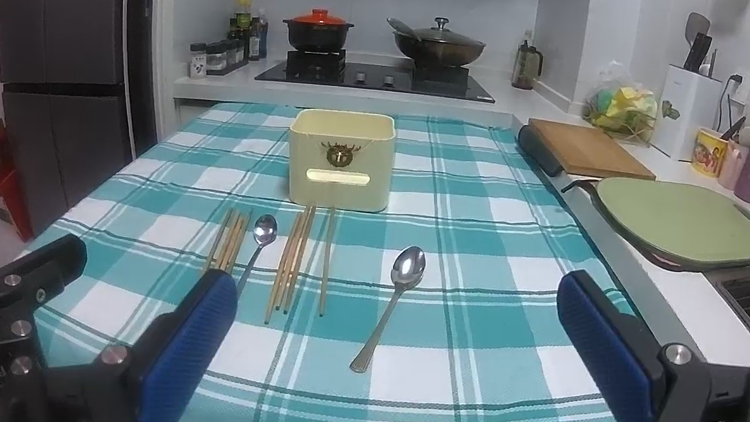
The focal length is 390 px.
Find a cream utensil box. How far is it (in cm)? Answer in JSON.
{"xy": [340, 153], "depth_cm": 56.7}
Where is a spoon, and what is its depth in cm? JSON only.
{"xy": [407, 270], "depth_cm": 45.9}
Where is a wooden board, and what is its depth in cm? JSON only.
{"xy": [582, 150], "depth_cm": 75.8}
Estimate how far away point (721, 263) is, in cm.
39.2
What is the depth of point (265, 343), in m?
0.34
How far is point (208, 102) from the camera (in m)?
1.07
